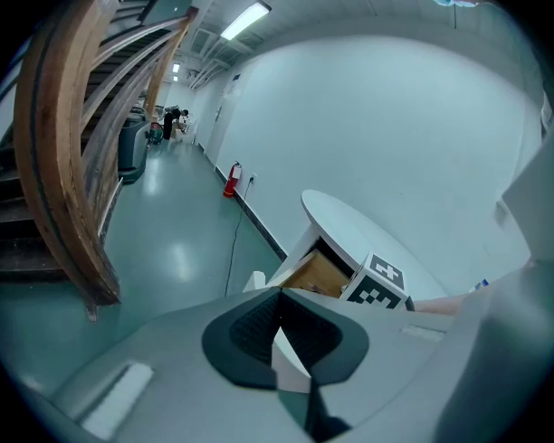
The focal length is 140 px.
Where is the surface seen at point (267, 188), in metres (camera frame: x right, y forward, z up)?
(-0.098, 1.382, 0.341)

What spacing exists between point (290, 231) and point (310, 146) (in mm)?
744

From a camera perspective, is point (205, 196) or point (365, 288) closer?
point (365, 288)

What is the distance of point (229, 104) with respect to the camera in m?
2.098

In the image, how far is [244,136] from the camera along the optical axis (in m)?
1.676

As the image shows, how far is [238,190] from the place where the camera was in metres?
1.803

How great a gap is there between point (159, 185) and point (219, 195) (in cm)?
79.7

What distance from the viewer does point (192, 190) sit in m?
1.629

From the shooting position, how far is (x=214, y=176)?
221.7 cm

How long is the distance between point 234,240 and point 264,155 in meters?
0.954

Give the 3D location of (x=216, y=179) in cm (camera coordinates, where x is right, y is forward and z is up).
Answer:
(-103.1, 218.1, 72.3)

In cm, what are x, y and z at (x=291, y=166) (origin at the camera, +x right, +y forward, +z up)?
(13.0, 114.5, 48.1)

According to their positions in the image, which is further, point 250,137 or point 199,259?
point 250,137

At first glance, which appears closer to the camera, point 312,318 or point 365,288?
point 312,318

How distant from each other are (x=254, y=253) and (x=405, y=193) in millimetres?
1204

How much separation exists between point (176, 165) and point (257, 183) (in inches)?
67.52

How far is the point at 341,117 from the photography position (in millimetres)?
790

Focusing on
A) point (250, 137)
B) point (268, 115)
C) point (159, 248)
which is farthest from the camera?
point (250, 137)

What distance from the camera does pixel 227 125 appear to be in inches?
82.56

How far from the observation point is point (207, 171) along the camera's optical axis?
2.310 m

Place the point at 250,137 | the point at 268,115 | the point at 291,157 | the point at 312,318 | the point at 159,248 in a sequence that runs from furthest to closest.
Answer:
the point at 250,137
the point at 268,115
the point at 291,157
the point at 159,248
the point at 312,318

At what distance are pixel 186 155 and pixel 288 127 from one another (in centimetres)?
270.7

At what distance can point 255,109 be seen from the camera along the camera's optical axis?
1.503 meters
